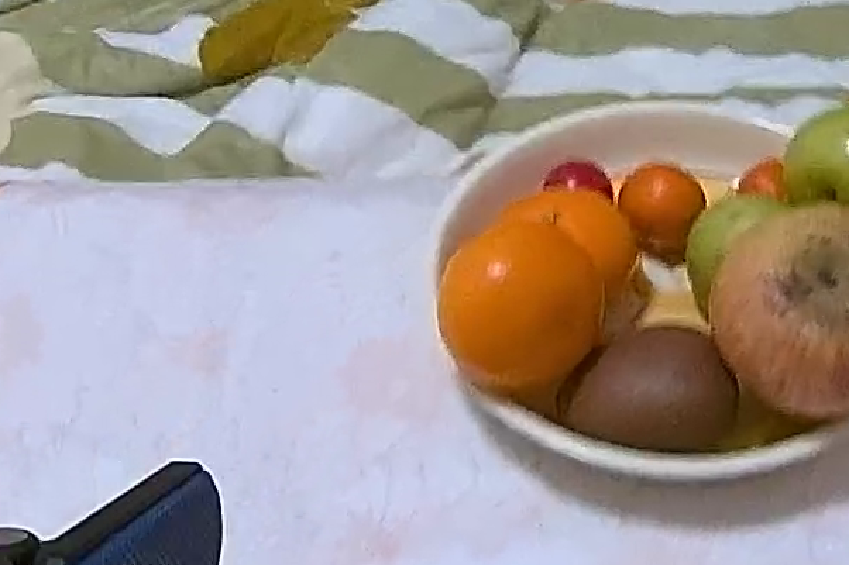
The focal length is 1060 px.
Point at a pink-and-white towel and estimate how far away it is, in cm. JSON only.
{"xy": [192, 374], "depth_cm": 41.6}
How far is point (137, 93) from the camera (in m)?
0.88
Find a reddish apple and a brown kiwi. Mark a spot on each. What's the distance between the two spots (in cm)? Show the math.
Reddish apple: at (815, 310), depth ≈ 32.8 cm
Brown kiwi: at (653, 390), depth ≈ 35.5 cm
Difference across the image ≈ 5.7 cm
Depth difference = 35.5 - 32.8 = 2.7 cm
Distance = √(difference across the image² + depth difference²) = √(5.7² + 2.7²) = 6.3 cm
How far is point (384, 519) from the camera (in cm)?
36.6
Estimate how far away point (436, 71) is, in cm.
82.6
